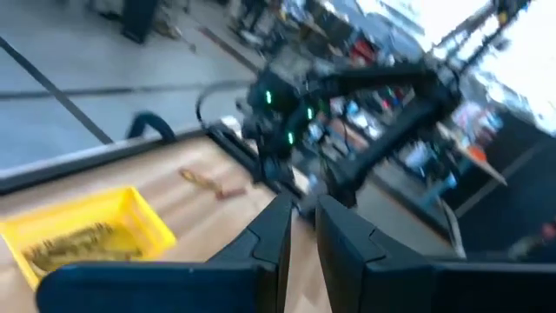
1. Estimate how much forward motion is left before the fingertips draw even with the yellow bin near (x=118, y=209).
27 centimetres
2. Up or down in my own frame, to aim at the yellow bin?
Down
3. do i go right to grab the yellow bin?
No
